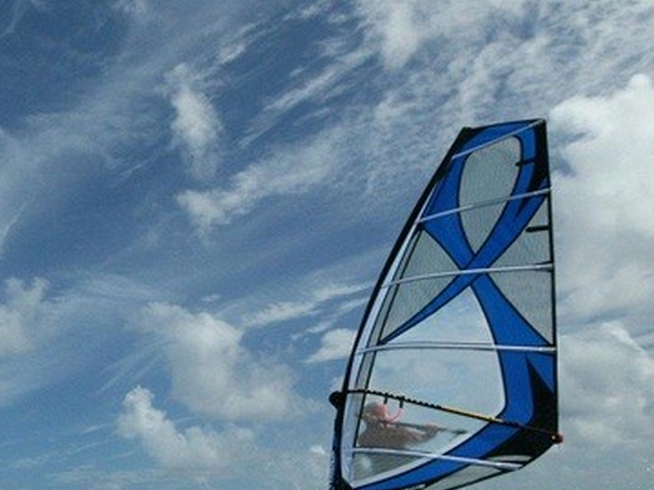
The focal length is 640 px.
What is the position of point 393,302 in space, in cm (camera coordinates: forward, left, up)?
(889, -88, -82)

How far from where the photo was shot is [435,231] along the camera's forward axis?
29.5ft

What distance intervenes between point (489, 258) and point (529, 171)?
1266 millimetres

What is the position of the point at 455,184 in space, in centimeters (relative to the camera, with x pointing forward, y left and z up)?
(904, -171, 79)

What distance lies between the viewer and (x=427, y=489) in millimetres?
9064

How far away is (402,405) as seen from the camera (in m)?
8.88

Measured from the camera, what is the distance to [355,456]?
9073 millimetres

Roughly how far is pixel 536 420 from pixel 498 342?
1.12 metres

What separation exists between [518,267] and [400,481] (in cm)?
341

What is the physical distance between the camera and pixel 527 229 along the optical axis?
8.75m

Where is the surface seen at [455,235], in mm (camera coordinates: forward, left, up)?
(8984, -1717, 95)

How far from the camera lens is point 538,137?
8884 mm

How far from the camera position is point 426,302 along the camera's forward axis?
8891 mm

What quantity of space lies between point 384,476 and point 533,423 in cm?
217

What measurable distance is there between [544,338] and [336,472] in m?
3.48

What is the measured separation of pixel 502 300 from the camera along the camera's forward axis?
879 cm

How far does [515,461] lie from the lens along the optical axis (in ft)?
28.3

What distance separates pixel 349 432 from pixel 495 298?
2.74 metres
